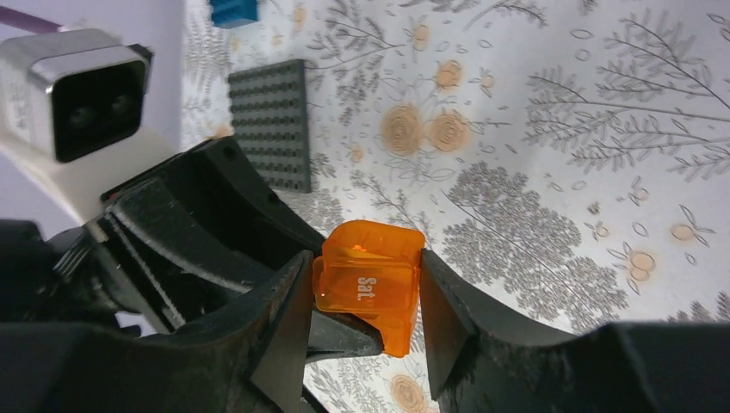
Query: What depth does the camera see the translucent orange hinged-lid box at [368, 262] at (meters)?
Result: 0.138 meters.
Query: Where does the dark grey studded plate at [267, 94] sit, left or right, with respect to the gripper?
Result: Left.
Query: fingertips to the dark grey studded plate, forward component along the gripper's axis only (meters)?
Result: 0.258 meters.
Query: lateral delta fingertips to the translucent orange hinged-lid box
[meters]
Result: Right by 0.001 meters.
